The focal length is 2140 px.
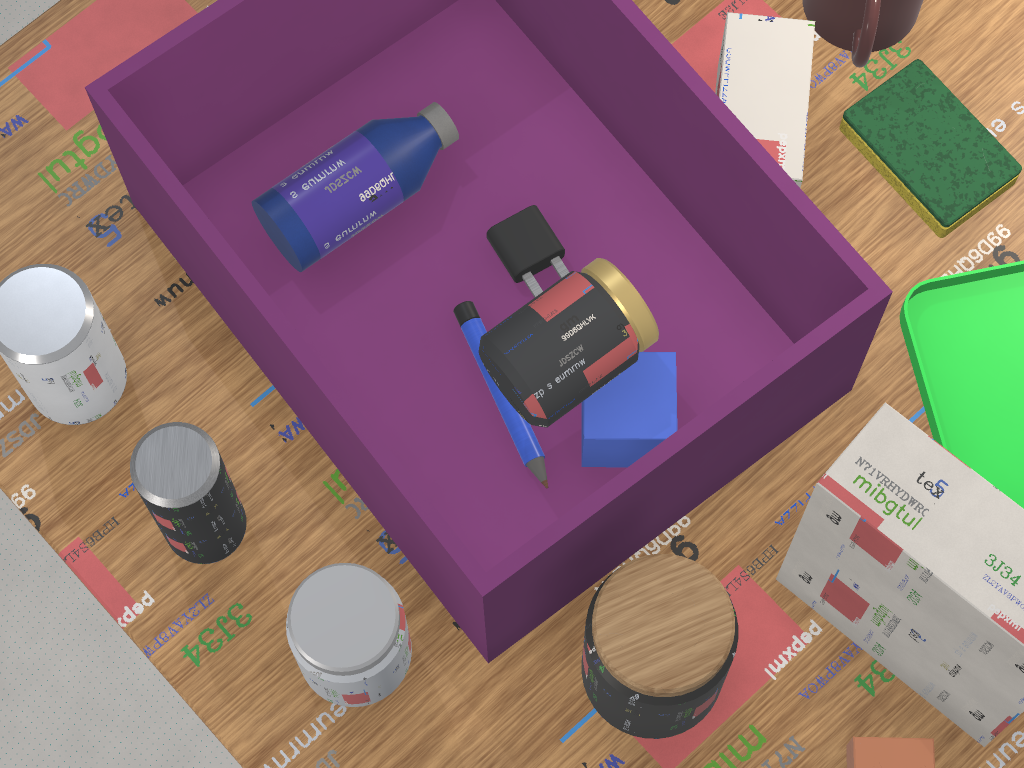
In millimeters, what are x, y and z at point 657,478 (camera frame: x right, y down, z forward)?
(84, 55, 1237)

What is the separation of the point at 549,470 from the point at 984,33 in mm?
443

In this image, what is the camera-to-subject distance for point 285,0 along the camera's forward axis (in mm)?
1350

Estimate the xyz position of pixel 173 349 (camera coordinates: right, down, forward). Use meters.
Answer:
(-0.225, -0.023, 1.421)

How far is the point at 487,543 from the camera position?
1.37m

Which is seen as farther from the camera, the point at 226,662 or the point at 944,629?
the point at 226,662

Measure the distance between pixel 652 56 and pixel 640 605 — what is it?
0.34 m

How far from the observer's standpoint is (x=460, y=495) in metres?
1.38

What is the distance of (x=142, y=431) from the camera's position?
140.1 centimetres

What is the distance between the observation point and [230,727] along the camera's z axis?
133.4cm

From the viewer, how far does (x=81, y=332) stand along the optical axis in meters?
1.30

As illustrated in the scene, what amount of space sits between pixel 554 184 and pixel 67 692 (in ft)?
3.53

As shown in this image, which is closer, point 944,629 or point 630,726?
point 944,629

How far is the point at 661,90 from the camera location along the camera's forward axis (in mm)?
1337

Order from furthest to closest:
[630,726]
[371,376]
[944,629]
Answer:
[371,376] → [630,726] → [944,629]

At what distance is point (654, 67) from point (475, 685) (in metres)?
0.40

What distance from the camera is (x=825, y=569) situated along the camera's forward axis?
1276 mm
